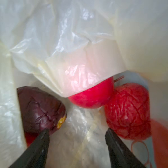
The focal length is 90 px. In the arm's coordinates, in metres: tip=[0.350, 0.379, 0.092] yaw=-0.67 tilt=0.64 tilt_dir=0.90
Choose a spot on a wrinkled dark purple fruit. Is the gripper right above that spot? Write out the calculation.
Wrinkled dark purple fruit: pixel (39, 107)
Spot straight below the gripper: (78, 121)
Error right in the picture: about -0.048 m
Error up in the picture: about 0.025 m
Picture right, in the arm's axes = (cos(yaw), sin(yaw)) = (cos(-0.67), sin(-0.67)) = (0.784, -0.621)
Picture up, in the arm's axes = (-sin(yaw), cos(yaw)) = (0.621, 0.784)
Move = error right * picture right + error up * picture up = -0.048 * (0.784, -0.621) + 0.025 * (0.621, 0.784) = (-0.022, 0.049) m
Target = tip + move = (0.350, 0.379) + (-0.022, 0.049) = (0.328, 0.428) m
Length of the move = sqrt((-0.022)^2 + 0.049^2) = 0.054 m
Lined up (within 0.02 m)? 0.054 >= 0.02, so no
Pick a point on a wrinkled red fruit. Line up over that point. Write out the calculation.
Wrinkled red fruit: pixel (128, 110)
Spot straight below the gripper: (78, 121)
Error right in the picture: about 0.056 m
Error up in the picture: about 0.023 m
Picture right, in the arm's axes = (cos(yaw), sin(yaw)) = (cos(-0.67), sin(-0.67)) = (0.784, -0.621)
Picture up, in the arm's axes = (-sin(yaw), cos(yaw)) = (0.621, 0.784)
Move = error right * picture right + error up * picture up = 0.056 * (0.784, -0.621) + 0.023 * (0.621, 0.784) = (0.058, -0.017) m
Target = tip + move = (0.350, 0.379) + (0.058, -0.017) = (0.408, 0.362) m
Length of the move = sqrt(0.058^2 + (-0.017)^2) = 0.060 m
Lined up before the move (within 0.02 m)? 0.060 >= 0.02, so no
